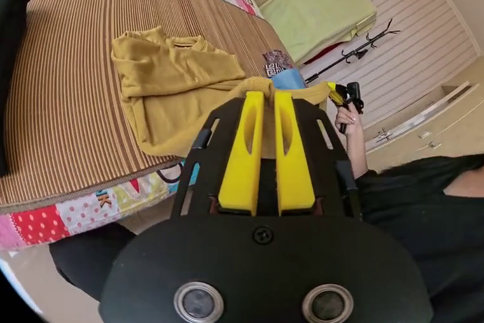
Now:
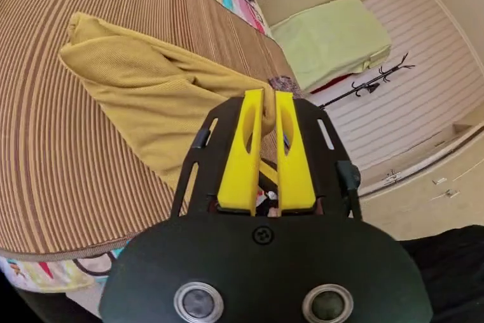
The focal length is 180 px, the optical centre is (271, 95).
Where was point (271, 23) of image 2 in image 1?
[260, 3]
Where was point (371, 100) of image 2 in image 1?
[361, 66]
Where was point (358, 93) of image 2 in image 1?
[348, 60]
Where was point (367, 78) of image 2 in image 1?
[355, 46]
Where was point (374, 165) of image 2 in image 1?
[367, 127]
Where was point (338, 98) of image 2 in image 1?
[330, 66]
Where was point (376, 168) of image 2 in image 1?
[369, 130]
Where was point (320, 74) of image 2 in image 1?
[310, 45]
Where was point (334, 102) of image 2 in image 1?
[326, 70]
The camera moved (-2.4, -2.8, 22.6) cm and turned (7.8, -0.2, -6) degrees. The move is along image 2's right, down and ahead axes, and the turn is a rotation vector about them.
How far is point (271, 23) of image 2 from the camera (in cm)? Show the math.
In image 1: (260, 3)
Lens distortion: too large to triangulate
Depth ≈ 253.3 cm
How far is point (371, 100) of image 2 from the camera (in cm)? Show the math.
In image 1: (361, 66)
Lens distortion: too large to triangulate
Depth ≈ 249.2 cm
